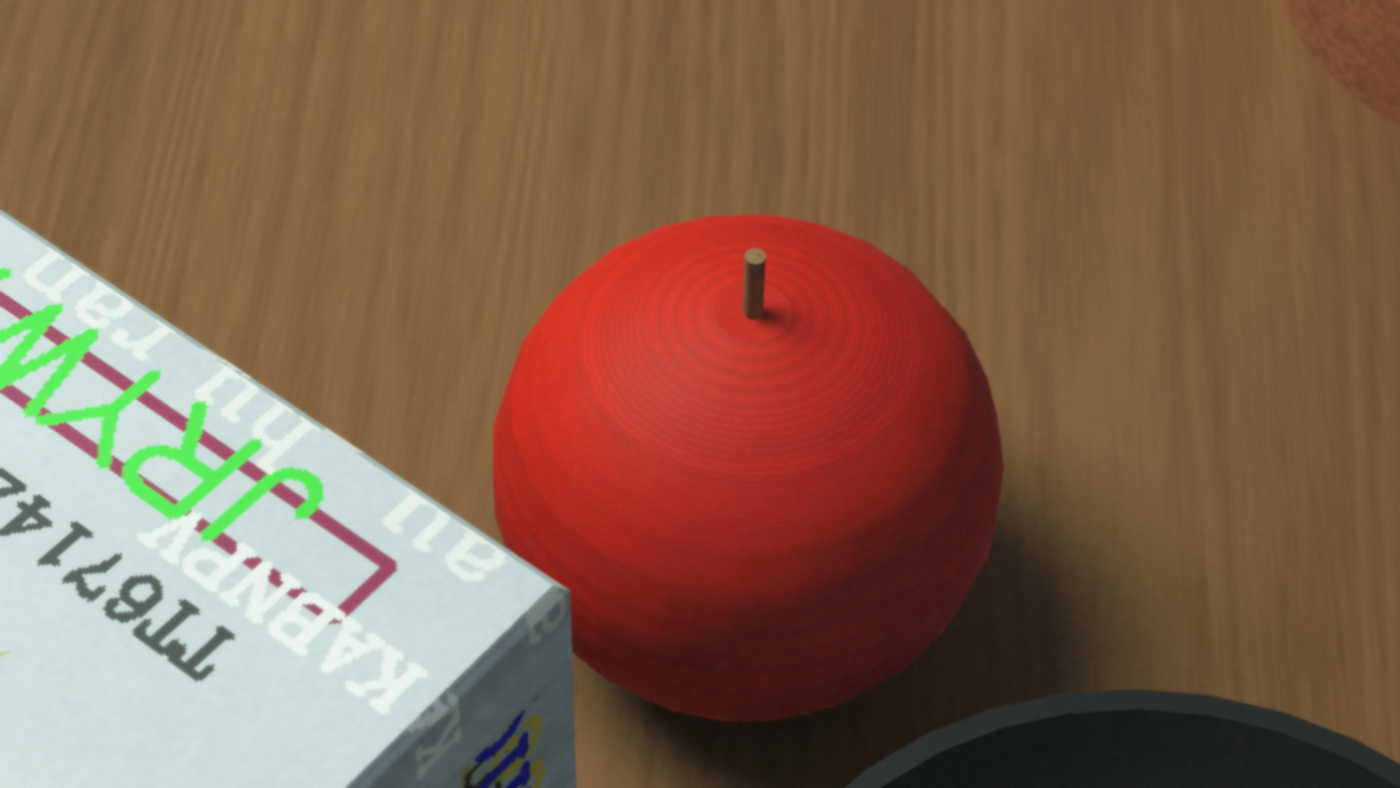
**Question:** From the viewpoint of this shot, is the surface at x=676, y=650 under 50 centimeters away?
**Answer:** Yes

**Question:** How far is the surface at x=579, y=715 from me, looking through this camera? Tell me briefly.
**Answer:** Looks like 40.3 centimeters.

**Question:** Calculate the distance from the surface at x=355, y=106 to the surface at x=140, y=547. Tell me briefly.
**Answer:** They're about 28.0 centimeters apart.

**Question:** Tell me the distance from the camera to the surface at x=1105, y=748. Tell me briefly.
**Answer:** Depth: 37.6 centimeters.

